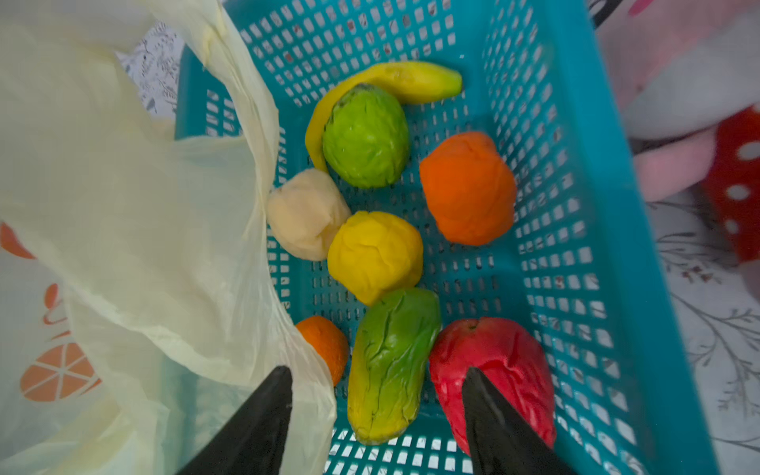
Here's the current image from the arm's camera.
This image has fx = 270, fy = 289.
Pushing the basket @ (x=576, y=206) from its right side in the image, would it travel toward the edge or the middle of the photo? The middle
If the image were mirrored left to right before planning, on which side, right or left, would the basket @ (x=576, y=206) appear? Left
